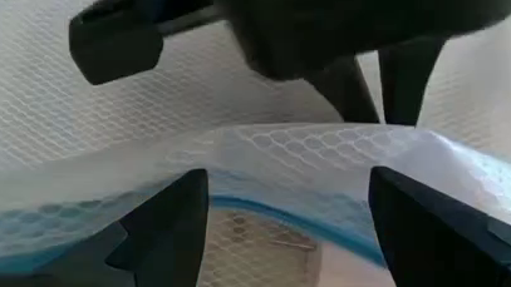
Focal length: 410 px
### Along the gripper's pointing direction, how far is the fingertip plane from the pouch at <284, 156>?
1.0 inches

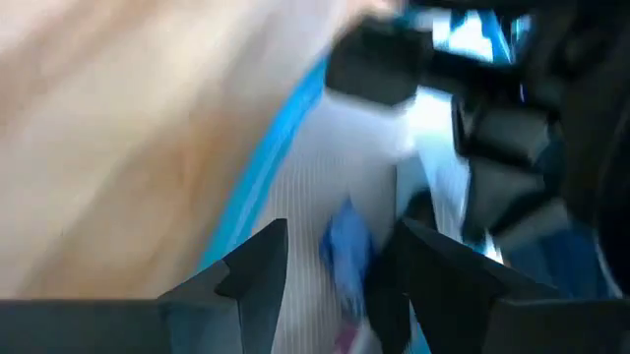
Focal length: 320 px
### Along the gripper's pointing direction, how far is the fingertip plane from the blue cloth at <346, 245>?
1.8 inches

